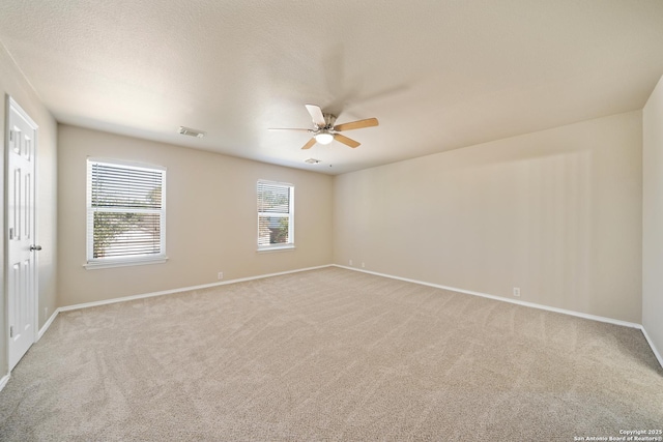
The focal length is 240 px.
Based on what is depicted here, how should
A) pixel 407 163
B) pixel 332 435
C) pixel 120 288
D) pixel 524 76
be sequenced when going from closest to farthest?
1. pixel 332 435
2. pixel 524 76
3. pixel 120 288
4. pixel 407 163

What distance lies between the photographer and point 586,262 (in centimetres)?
316

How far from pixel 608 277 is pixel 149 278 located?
6.49 m

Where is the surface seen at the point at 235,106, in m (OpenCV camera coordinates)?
(-1.08, -1.30, 2.76)

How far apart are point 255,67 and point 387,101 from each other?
138cm

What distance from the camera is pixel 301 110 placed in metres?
2.85

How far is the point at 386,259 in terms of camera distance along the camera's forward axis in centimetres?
552

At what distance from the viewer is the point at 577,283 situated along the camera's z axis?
10.6 ft

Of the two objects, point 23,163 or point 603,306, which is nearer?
point 23,163

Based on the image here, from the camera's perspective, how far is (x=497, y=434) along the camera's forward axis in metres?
1.47

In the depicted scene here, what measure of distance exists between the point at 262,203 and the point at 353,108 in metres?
3.34

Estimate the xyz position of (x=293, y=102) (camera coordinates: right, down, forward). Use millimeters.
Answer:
(-414, -1292, 2668)

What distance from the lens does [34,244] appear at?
2.51 metres

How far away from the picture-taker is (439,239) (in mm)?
4652

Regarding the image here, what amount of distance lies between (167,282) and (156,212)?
1186 mm

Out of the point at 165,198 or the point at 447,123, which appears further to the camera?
the point at 165,198

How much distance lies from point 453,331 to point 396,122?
8.74 ft

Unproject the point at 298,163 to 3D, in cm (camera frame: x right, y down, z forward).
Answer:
(-72, -128, 538)

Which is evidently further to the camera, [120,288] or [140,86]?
[120,288]

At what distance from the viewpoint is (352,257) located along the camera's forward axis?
630 cm

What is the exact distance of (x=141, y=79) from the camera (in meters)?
2.25

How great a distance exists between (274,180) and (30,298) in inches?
155

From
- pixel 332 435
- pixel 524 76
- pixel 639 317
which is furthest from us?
pixel 639 317
